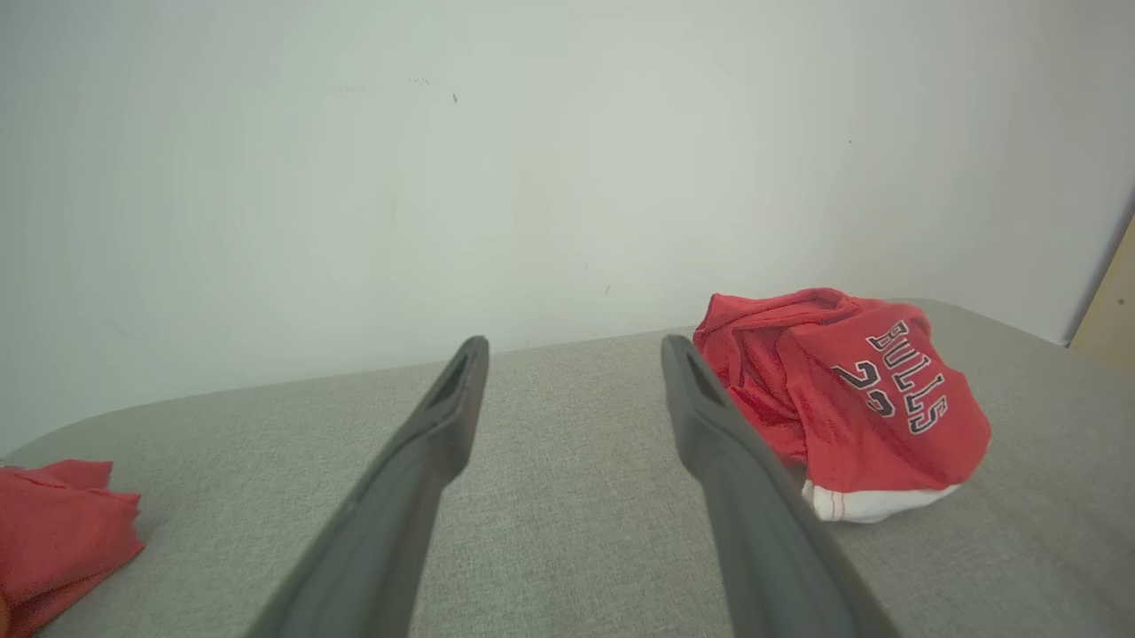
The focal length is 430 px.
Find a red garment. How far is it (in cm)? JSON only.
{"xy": [841, 384], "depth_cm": 25.7}
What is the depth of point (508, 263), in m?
0.57
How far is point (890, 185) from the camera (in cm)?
68.0
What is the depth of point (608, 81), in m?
0.51
